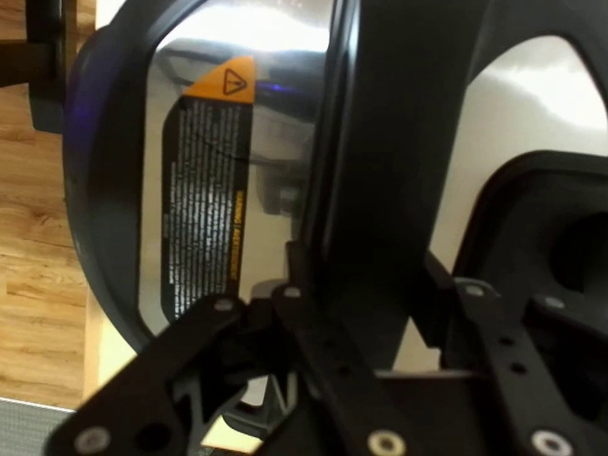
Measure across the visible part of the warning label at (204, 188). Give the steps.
True size ≈ 3.5 cm
Edge pixels: (162, 185), (246, 191)
Size in the image = √((246 − 162)² + (191 − 185)²) = 84 px
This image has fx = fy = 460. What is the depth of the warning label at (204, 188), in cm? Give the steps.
Depth = focal length × true size / size in the image = 460 × 3.5 / 84 = 19.2 cm
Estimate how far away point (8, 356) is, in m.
1.581
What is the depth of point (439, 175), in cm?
13.6
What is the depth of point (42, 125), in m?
1.212
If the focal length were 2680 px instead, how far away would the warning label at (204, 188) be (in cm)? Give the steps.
Depth = focal length × true size / size in the image = 2680 × 3.5 / 84 = 111.7 cm
